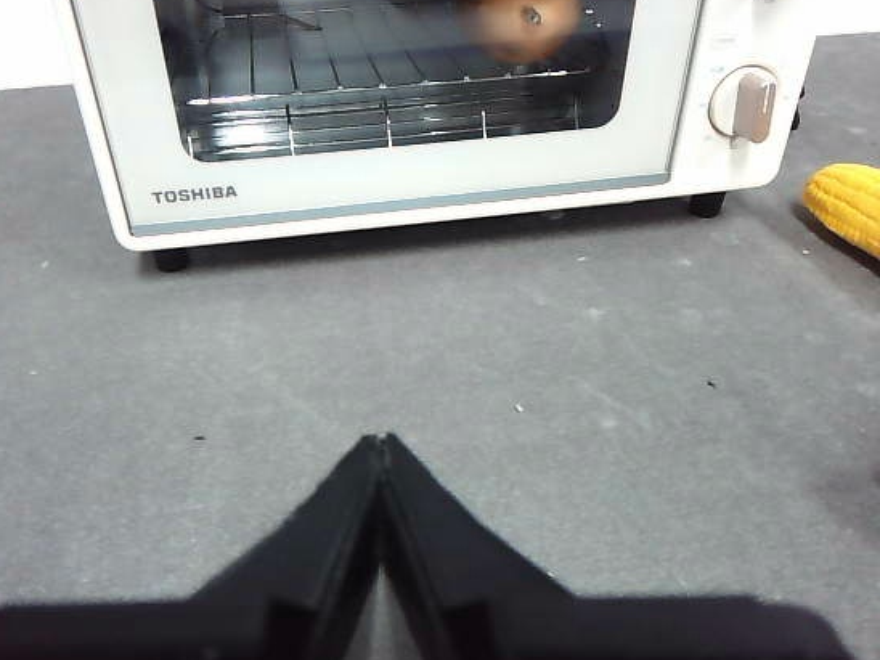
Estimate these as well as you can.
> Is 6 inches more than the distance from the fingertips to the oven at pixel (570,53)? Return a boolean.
False
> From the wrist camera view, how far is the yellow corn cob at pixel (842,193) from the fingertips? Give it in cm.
38.6
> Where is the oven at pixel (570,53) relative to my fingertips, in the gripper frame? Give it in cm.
right by 9.3; up by 6.4; forward by 27.5
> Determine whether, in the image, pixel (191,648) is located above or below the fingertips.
Below
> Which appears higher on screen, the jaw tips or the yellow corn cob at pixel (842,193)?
The yellow corn cob at pixel (842,193)
